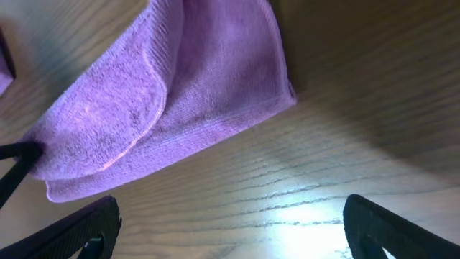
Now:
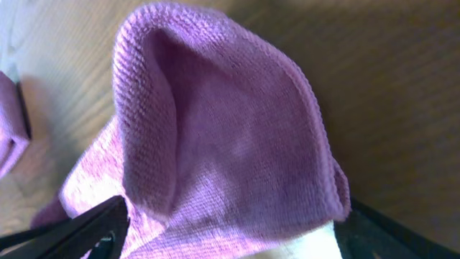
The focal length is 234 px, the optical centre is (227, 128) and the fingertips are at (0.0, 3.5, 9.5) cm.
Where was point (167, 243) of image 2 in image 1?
[163, 138]
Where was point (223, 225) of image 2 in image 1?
[210, 116]
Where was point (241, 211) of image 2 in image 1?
[224, 106]
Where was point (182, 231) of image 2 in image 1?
[175, 128]
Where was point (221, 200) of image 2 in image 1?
[207, 103]
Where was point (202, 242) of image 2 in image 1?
[193, 130]
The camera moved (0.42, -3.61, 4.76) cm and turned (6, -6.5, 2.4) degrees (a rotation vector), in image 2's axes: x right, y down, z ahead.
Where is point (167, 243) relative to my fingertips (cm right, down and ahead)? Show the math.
Match in image 1: (163, 138)
Lens distortion: small
Corrected for the turn = (163, 138) rotated by (-6, 6.5, -2.4) degrees = (191, 164)
Disparity in y = 164 - 243 = -79 px
Pixels from centre = 164 - 128 = 36 px
Depth = (focal length × move down - pixels from centre × move ahead) / disparity = (234 × (-3.61) - 36 × 4.76) / (-79) = (-844.74 - 171.36) / (-79) = -1016.1 / (-79) = 12.9 cm
Right of the camera = (x - centre x) × depth / focal length = (167 - 227) × 12.9 / 234 = -3.3 cm
Down from the camera = (y - centre y) × depth / focal length = (243 - 128) × 12.9 / 234 = 6.3 cm
Offset = (right, down, depth) - fingertips = (-3.3, 6.3, 12.9) - (0.0, 3.5, 9.5) = (-3.3, 2.8, 3.4) cm
Between the fingers? no
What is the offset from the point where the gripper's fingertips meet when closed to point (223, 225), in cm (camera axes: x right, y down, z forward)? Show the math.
Match in image 1: (210, 116)
Lens distortion: small
Corrected for the turn = (210, 116) rotated by (-6, 6.5, -2.4) degrees = (237, 141)
Disparity in y = 141 - 225 = -84 px
Pixels from centre = 141 - 128 = 13 px
Depth = (focal length × move down - pixels from centre × move ahead) / disparity = (234 × (-3.61) - 13 × 4.76) / (-84) = (-844.74 - 61.88) / (-84) = -906.62 / (-84) = 10.8 cm
Right of the camera = (x - centre x) × depth / focal length = (223 - 227) × 10.8 / 234 = -0.2 cm
Down from the camera = (y - centre y) × depth / focal length = (225 - 128) × 10.8 / 234 = 4.5 cm
Offset = (right, down, depth) - fingertips = (-0.2, 4.5, 10.8) - (0.0, 3.5, 9.5) = (-0.2, 1.0, 1.3) cm
Between the fingers? maybe
